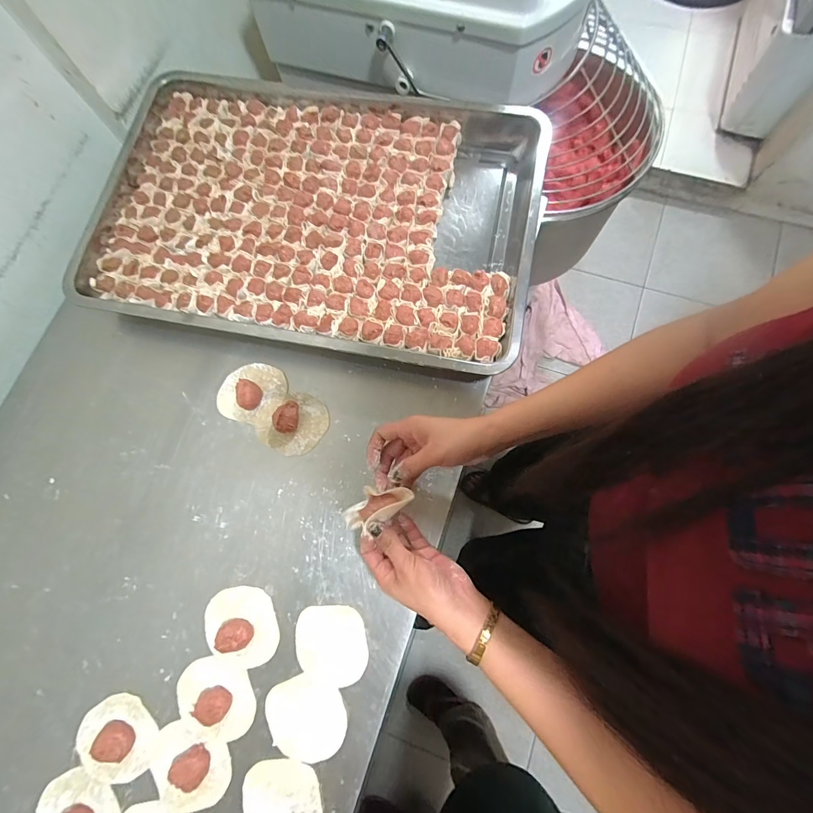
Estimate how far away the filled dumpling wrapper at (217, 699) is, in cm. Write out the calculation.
Endpoints: (220, 656), (221, 739)
Real size ≈ 8.9 cm
Apparent size = √((221 − 220)² + (739 − 656)²) = 83 px
Focal length ≈ 390 px
Depth = focal length × real size ÷ apparent size = 390 × 8.9 ÷ 83 = 41.8 cm
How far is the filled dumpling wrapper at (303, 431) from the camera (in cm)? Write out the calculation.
Endpoints: (313, 397), (276, 450)
Real size ≈ 8.2 cm
Apparent size = √((313 − 276)² + (450 − 397)²) = 65 px
Depth = focal length × real size ÷ apparent size = 390 × 8.2 ÷ 65 = 49.2 cm
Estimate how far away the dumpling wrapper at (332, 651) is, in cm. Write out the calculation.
Endpoints: (338, 605), (338, 688)
Real size ≈ 9.2 cm
Apparent size = 688 − 605 = 83 px
Depth = focal length × real size ÷ apparent size = 390 × 9.2 ÷ 83 = 43.2 cm
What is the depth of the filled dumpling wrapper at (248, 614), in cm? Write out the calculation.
Endpoints: (246, 586), (246, 669)
Real size ≈ 9.1 cm
Apparent size = 669 − 586 = 83 px
Depth = focal length × real size ÷ apparent size = 390 × 9.1 ÷ 83 = 42.8 cm
